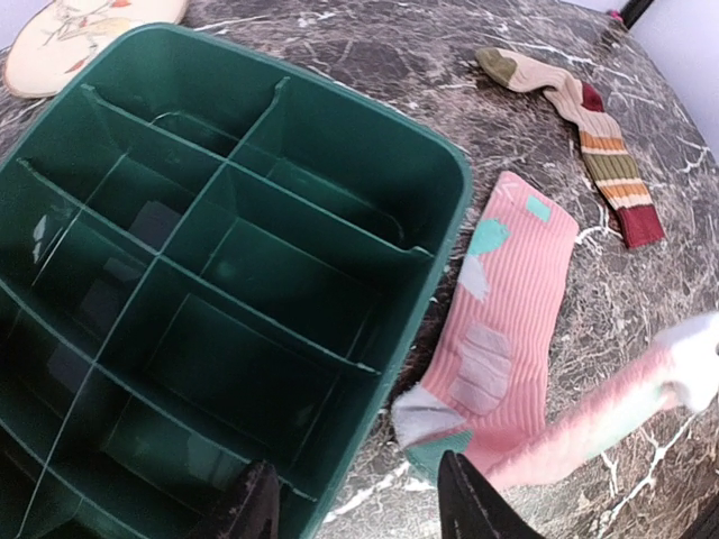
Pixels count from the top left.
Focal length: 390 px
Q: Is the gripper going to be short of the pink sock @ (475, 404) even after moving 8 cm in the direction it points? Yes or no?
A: Yes
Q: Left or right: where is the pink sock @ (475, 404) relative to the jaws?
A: Right
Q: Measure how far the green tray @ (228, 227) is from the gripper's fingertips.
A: 18.6 cm
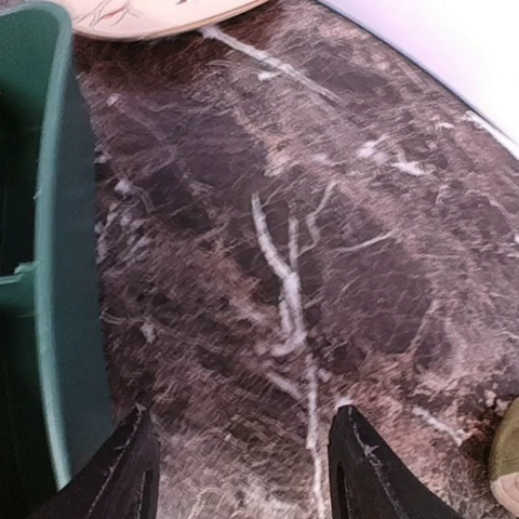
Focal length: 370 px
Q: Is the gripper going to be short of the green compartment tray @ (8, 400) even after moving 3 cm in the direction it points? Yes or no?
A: Yes
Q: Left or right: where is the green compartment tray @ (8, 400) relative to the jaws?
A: Left
